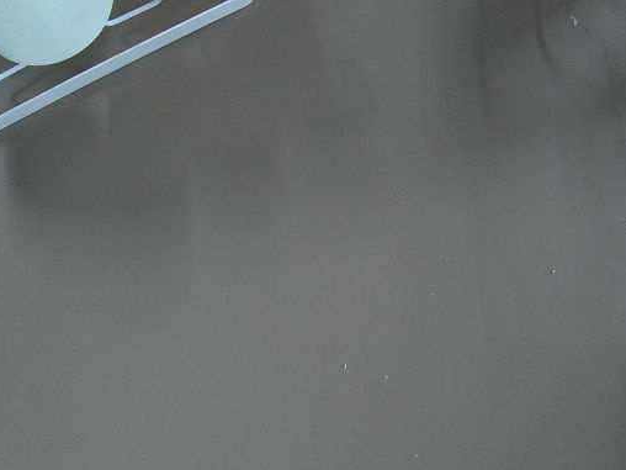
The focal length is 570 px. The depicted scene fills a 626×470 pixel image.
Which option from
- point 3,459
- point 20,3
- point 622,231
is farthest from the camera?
point 622,231

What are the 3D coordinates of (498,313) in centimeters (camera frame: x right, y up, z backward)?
(12.1, -5.1, -37.4)

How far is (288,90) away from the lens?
1.287ft

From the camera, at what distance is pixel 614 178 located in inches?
15.26

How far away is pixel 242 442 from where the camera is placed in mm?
360

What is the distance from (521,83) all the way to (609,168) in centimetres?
8.2

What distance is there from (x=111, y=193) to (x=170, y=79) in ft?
0.29

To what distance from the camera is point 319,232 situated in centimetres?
37.9

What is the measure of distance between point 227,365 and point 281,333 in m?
0.04

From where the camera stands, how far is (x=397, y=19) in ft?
1.31

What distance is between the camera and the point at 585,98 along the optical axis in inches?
15.55

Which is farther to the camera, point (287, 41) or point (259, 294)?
point (287, 41)

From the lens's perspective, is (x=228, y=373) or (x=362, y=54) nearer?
(x=228, y=373)

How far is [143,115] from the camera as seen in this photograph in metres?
0.39

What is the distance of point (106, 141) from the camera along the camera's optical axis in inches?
15.17

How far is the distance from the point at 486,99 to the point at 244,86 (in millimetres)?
165

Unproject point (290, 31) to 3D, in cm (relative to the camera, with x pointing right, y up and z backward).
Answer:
(-1.6, 14.1, -39.8)

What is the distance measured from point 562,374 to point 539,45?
0.22 meters

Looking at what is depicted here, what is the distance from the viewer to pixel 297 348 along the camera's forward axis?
36.8cm

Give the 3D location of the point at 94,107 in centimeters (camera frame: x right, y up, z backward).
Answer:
(-14.8, 8.6, -38.8)

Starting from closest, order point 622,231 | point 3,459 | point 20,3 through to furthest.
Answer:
point 20,3 → point 3,459 → point 622,231

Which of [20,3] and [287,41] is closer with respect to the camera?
[20,3]

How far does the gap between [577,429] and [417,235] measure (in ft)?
0.52
